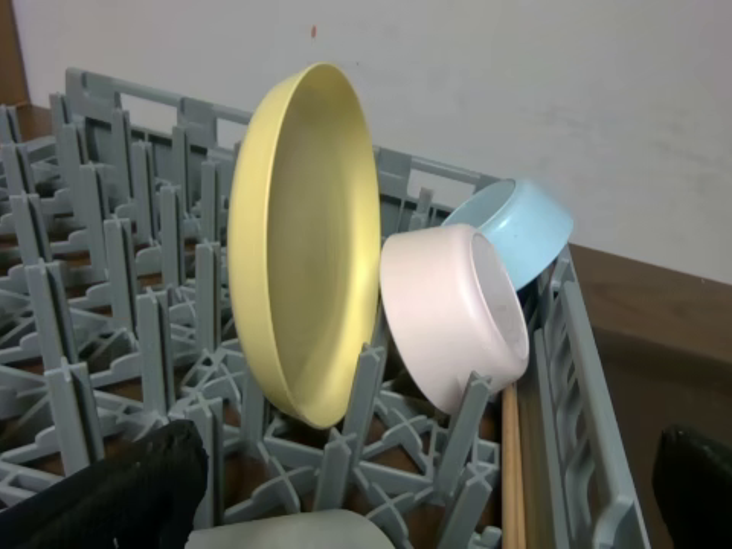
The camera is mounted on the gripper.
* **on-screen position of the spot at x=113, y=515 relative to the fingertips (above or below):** below
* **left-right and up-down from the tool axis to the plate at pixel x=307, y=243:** 7cm left; 3cm down
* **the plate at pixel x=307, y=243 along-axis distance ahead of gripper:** 18cm
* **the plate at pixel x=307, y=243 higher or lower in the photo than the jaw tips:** higher
